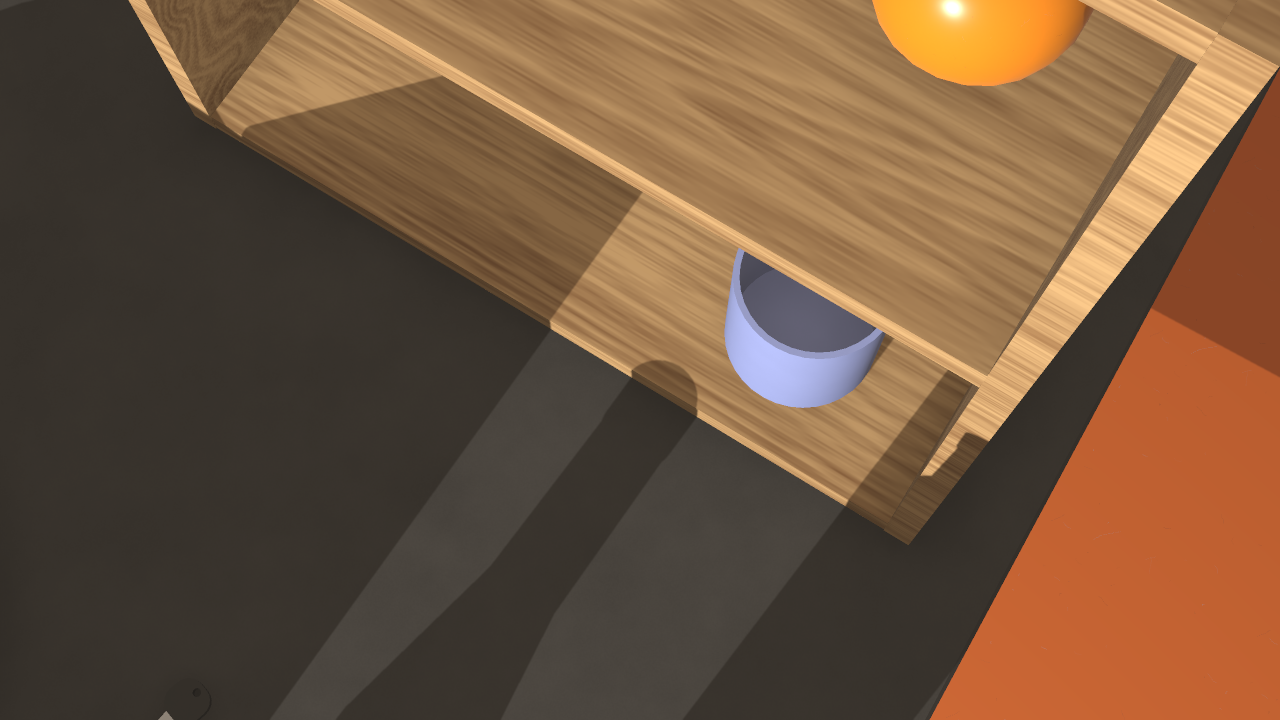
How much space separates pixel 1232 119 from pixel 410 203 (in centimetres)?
55.0

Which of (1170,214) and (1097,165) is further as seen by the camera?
(1170,214)

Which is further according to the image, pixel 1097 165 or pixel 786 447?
pixel 786 447

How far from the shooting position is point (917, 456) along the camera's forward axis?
2.720 feet

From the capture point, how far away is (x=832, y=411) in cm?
83.6

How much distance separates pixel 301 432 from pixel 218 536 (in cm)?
6.3

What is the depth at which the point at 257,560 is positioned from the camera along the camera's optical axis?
2.718 ft

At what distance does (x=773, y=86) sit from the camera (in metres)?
0.617

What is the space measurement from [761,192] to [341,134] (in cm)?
33.9

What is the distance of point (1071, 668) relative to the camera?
5.631ft

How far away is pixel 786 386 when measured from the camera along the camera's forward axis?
80.7 centimetres

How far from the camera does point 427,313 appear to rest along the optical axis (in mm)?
865

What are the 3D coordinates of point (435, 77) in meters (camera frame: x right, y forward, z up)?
(-0.105, 0.887, 0.144)

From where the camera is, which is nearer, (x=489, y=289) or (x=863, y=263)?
(x=863, y=263)

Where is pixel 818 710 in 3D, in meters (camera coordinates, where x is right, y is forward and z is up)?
(0.083, 0.808, -0.163)

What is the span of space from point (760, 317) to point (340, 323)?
0.683 feet

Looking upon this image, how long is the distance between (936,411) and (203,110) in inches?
15.56

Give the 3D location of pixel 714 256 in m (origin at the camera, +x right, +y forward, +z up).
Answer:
(0.037, 0.859, 0.051)

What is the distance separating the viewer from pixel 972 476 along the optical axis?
0.840m

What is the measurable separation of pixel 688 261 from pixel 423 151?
14.6 centimetres

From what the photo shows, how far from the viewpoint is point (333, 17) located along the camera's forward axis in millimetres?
897
